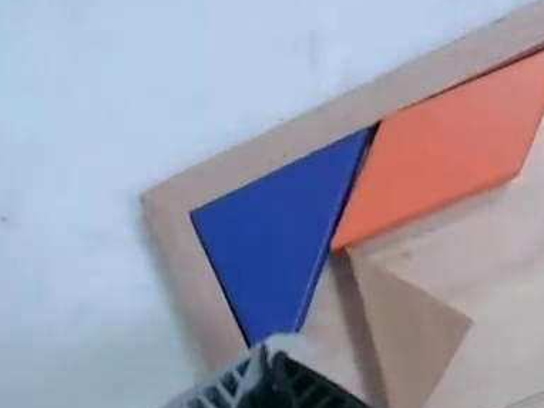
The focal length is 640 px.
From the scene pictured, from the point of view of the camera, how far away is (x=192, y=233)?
17.1 centimetres

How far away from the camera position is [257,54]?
178 millimetres

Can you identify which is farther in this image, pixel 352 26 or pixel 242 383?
pixel 352 26

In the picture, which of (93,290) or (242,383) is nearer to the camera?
(242,383)

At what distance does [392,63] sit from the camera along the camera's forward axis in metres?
0.172

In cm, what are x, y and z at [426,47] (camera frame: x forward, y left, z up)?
(17.1, -4.0, 4.1)

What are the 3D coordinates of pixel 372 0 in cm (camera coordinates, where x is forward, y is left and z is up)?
(17.5, -2.7, 5.4)

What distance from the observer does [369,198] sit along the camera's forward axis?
6.54 inches

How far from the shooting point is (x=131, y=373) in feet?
0.559

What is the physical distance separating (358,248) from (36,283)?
8.8 cm

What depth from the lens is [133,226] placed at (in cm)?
17.6

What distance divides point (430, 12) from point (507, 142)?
0.040 m

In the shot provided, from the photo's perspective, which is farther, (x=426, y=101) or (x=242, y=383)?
(x=426, y=101)

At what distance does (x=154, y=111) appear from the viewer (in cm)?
18.0

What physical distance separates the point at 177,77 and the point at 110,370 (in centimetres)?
8.1

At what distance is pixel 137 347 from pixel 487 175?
102mm

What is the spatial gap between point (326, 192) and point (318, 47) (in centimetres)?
3.9

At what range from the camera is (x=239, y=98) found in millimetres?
177

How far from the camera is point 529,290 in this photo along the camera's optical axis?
0.158 m

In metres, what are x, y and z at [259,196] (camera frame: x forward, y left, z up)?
(0.170, 0.003, 0.002)

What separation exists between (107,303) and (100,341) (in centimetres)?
1.0
